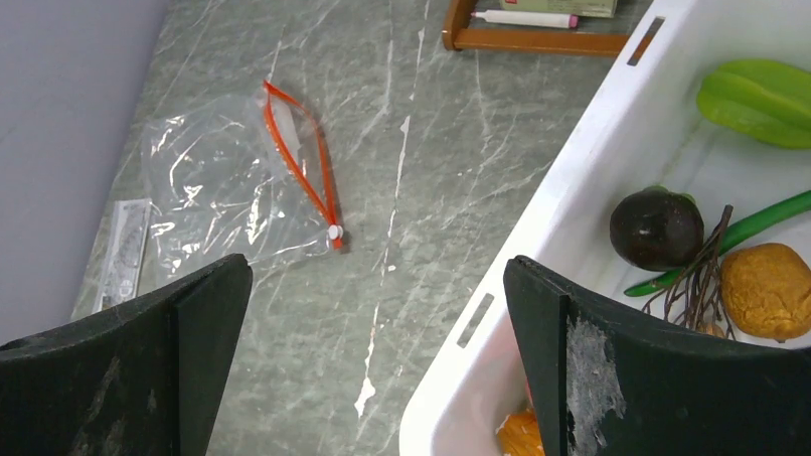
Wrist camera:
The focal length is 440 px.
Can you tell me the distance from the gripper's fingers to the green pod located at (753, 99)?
345mm
